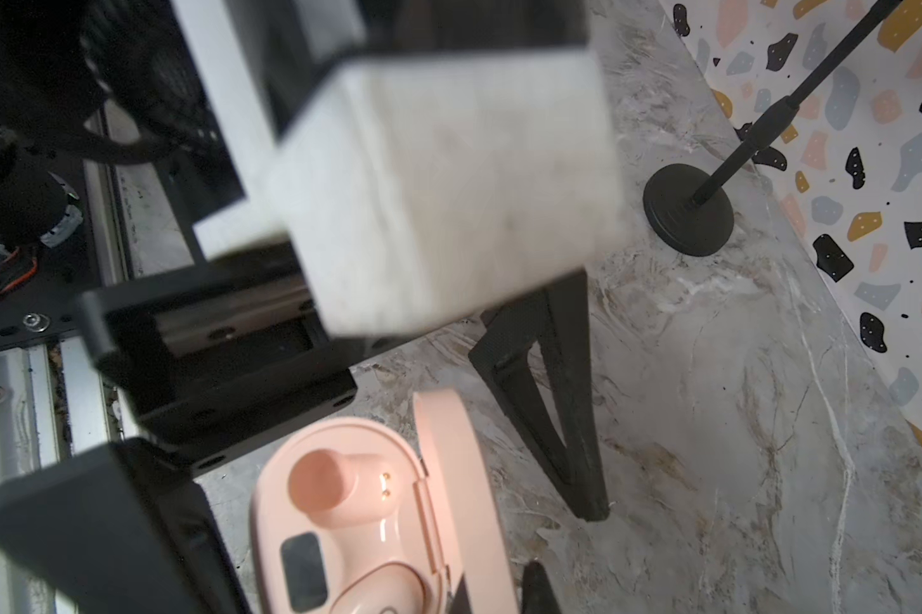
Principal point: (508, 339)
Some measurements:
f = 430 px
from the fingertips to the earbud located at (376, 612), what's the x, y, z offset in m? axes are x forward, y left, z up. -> (-0.003, 0.026, -0.003)
